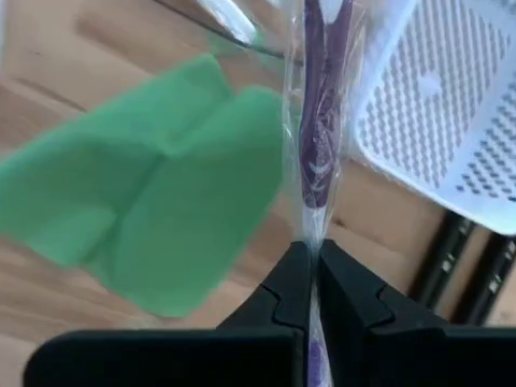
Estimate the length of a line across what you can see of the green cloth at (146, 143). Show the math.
Actual size: about 16.3 cm
Opposite edges: (83, 266), (189, 62)
Size in the image = sqrt((189 - 83)^2 + (266 - 62)^2) = 230 px
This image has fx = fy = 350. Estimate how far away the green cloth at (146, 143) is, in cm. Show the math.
Depth = focal length * actual size / size in the image = 350 * 16.3 / 230 = 24.8 cm
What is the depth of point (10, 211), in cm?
22.9
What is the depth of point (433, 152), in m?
0.29
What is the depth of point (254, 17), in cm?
24.7
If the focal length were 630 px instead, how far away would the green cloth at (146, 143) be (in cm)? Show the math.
Depth = focal length * actual size / size in the image = 630 * 16.3 / 230 = 44.6 cm
